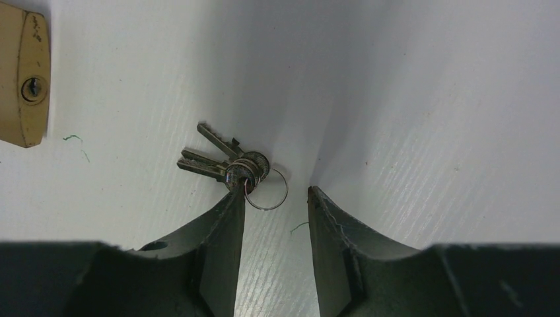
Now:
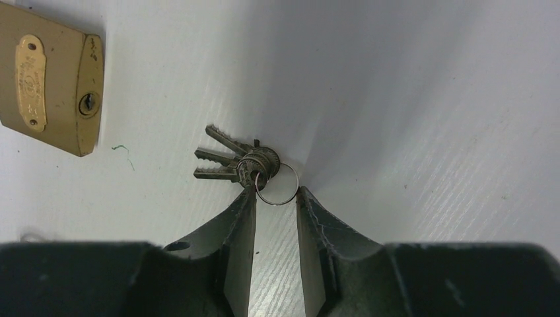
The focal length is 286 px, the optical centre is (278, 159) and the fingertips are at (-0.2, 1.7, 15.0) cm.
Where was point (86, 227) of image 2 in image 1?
[37, 227]
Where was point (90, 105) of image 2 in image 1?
[36, 91]
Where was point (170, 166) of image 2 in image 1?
[129, 154]
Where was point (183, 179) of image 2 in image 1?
[143, 169]
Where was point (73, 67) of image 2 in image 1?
[13, 47]
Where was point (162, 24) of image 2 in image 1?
[114, 3]
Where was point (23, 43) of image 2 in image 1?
out of view
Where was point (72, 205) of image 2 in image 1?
[19, 203]
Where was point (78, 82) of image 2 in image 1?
[20, 64]
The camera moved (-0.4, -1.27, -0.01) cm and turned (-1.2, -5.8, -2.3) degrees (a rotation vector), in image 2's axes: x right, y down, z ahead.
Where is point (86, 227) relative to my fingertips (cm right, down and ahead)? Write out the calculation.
Same point in image 1: (37, 227)
Lens distortion: small
Corrected for the turn = (37, 227) rotated by (1.2, 5.8, 2.3) degrees = (81, 208)
Shift in y = 208 - 227 = -19 px
Pixels from centre = 208 - 159 = 49 px
Depth = (focal length × move down - pixels from centre × move ahead) / shift = (286 × (-1.27) - 49 × (-0.01)) / (-19) = (-363.22 - (-0.49)) / (-19) = -362.73 / (-19) = 19.1 cm
Right of the camera = (x - centre x) × depth / focal length = (86 - 278) × 19.1 / 286 = -12.8 cm
Down from the camera = (y - centre y) × depth / focal length = (227 - 159) × 19.1 / 286 = 4.5 cm
From the fingertips = (right, down, depth) - fingertips = (-12.8, 4.5, 19.1) - (-0.2, 1.7, 15.0) = (-12.6, 2.8, 4.1) cm
Is that point where the fingertips would close? no
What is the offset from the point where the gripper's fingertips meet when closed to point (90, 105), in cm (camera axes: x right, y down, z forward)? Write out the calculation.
Same point in image 1: (36, 91)
Lens distortion: small
Corrected for the turn = (36, 91) rotated by (1.2, 5.8, 2.3) degrees = (84, 81)
Shift in y = 81 - 105 = -24 px
Pixels from centre = 81 - 159 = -78 px
Depth = (focal length × move down - pixels from centre × move ahead) / shift = (286 × (-1.27) - (-78) × (-0.01)) / (-24) = (-363.22 - 0.78) / (-24) = -364 / (-24) = 15.2 cm
Right of the camera = (x - centre x) × depth / focal length = (90 - 278) × 15.2 / 286 = -10.0 cm
Down from the camera = (y - centre y) × depth / focal length = (105 - 159) × 15.2 / 286 = -2.9 cm
From the fingertips = (right, down, depth) - fingertips = (-10.0, -2.9, 15.2) - (-0.2, 1.7, 15.0) = (-9.8, -4.6, 0.2) cm
Is that point where the fingertips would close? no
